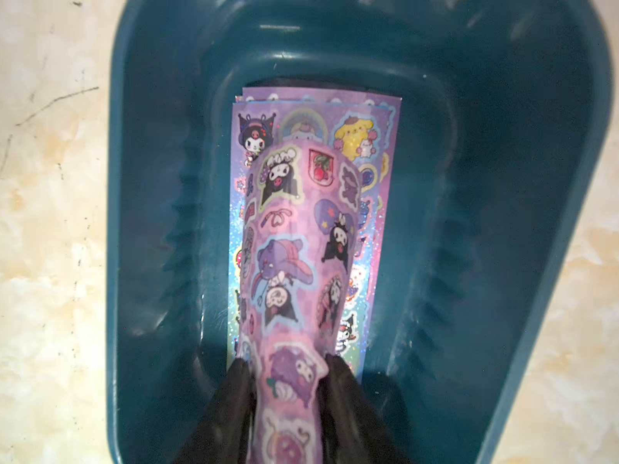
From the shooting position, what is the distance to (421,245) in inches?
6.25

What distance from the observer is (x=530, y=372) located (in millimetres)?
180

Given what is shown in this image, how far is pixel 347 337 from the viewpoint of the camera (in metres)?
0.17

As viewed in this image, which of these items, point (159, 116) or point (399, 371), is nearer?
point (159, 116)

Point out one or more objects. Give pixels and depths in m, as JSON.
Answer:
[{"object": "top purple sticker sheet", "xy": [287, 258], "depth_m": 0.095}]

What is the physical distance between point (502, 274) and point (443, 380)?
6.2 centimetres

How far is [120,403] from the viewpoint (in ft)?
0.37

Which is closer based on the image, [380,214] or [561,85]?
[561,85]

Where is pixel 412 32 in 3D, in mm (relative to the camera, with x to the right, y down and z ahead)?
(45, -83, 118)

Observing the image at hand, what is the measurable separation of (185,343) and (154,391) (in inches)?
1.17

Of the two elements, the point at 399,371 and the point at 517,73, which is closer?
the point at 517,73

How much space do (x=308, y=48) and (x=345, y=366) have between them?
0.14m

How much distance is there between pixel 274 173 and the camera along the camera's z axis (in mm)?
107

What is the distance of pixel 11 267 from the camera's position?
171 millimetres

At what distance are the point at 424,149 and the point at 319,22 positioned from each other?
0.08m

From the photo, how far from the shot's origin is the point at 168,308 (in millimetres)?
136

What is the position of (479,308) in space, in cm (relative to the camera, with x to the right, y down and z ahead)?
(7.5, 3.2, 12.5)

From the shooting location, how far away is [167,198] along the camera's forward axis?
0.394ft
